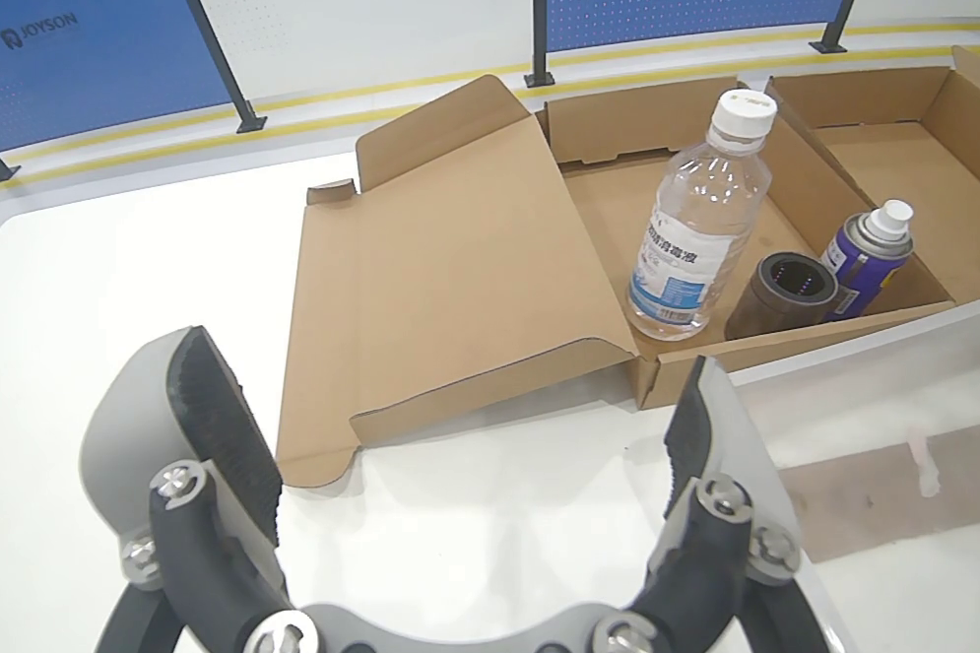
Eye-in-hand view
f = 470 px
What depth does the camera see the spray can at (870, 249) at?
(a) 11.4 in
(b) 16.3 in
(a)

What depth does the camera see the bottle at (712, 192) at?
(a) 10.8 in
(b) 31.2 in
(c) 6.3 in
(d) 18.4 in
(a)

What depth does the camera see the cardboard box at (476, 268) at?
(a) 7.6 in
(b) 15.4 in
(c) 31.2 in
(b)

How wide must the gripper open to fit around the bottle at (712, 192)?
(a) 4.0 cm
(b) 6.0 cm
(b)

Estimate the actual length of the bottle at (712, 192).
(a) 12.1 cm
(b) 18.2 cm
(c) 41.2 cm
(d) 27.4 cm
(b)

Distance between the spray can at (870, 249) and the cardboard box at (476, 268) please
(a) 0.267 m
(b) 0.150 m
(a)

